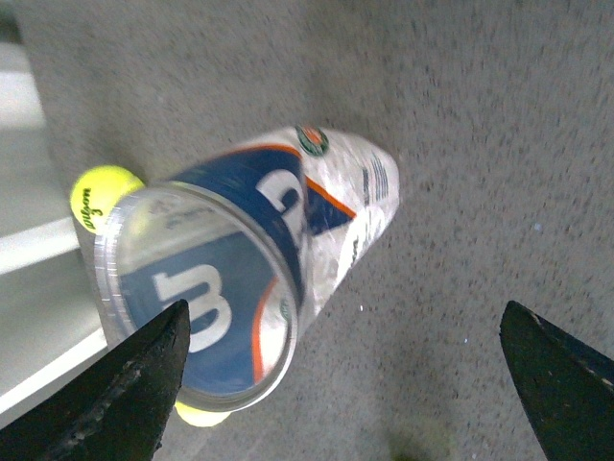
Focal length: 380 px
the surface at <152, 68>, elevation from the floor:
0 millimetres.
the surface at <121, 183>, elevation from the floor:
37 millimetres.
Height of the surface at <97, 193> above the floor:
54 millimetres.
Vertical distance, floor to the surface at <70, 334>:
38 millimetres.
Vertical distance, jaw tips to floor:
209 millimetres.
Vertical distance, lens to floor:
294 millimetres.
